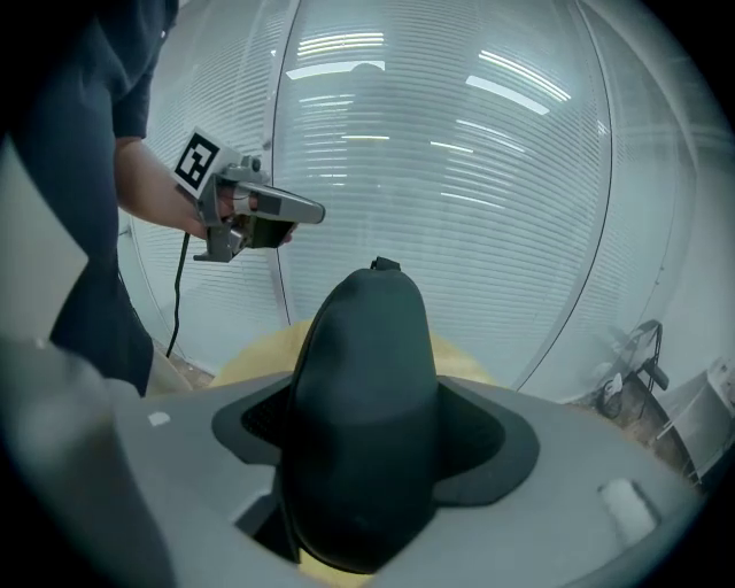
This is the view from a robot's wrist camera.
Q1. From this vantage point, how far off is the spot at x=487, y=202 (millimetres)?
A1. approx. 362 mm

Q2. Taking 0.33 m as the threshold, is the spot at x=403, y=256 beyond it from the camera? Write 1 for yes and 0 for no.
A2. 1

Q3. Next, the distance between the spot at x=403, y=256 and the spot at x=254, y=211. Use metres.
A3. approx. 0.36 m

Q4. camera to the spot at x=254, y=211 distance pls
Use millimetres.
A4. approx. 181 mm

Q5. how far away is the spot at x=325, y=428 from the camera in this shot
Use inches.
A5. approx. 3 in

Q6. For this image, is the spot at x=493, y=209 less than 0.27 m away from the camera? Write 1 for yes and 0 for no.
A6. 0

